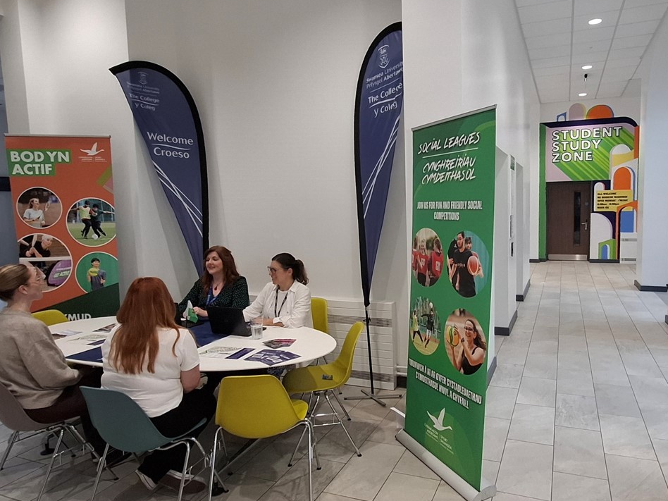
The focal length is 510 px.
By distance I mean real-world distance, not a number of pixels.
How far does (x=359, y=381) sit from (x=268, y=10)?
3.52 metres

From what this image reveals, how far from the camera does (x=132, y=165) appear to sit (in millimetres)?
5315

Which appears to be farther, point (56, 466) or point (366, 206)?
point (366, 206)

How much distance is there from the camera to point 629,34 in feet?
23.7

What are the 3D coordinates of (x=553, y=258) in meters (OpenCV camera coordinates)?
(6.03, 0.23, 13.24)

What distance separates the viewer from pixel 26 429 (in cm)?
301

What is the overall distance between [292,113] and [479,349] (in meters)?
3.01

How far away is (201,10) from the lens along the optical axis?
506 centimetres

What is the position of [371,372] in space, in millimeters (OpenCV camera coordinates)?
(340, 1045, 4321)

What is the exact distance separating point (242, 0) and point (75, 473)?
4113 millimetres

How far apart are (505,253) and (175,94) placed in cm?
373

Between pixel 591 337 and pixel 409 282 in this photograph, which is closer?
pixel 409 282

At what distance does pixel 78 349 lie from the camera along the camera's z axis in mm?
3481

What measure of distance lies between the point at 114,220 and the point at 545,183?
1083 centimetres

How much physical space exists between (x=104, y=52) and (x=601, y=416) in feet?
18.7

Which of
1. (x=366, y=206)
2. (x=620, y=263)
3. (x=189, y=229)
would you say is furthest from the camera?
(x=620, y=263)

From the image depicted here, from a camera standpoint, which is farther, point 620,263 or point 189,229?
point 620,263

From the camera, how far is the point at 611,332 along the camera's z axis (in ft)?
19.3

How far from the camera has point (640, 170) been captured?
8.78m

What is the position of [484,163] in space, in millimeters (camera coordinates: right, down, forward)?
(793, -452, 2567)

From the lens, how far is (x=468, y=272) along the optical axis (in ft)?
8.90

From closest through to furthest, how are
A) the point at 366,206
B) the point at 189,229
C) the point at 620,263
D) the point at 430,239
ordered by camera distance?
the point at 430,239 → the point at 366,206 → the point at 189,229 → the point at 620,263

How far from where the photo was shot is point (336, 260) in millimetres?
4707
